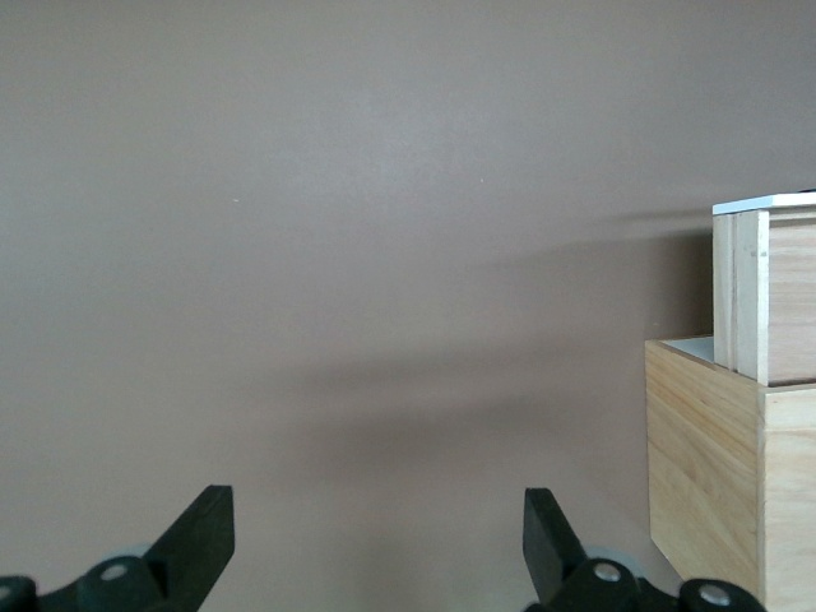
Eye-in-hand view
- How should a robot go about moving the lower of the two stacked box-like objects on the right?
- Remove the upper one first.
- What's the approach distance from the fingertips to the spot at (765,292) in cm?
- 23.1 cm more.
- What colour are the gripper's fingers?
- The gripper's fingers are black.
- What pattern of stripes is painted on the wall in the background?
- None; the wall is plain.
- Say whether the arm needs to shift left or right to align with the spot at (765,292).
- Right, judging by the image.
